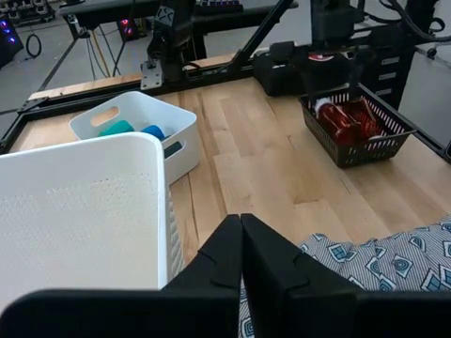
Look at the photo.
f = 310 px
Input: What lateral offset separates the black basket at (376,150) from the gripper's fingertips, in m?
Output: 0.219 m to the right
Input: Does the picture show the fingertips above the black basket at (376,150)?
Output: no
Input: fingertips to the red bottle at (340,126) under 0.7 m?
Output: yes
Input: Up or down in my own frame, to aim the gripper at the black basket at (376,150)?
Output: down
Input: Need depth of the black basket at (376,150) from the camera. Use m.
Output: 0.428 m
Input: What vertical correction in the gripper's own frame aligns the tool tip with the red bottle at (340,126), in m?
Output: 0.031 m down
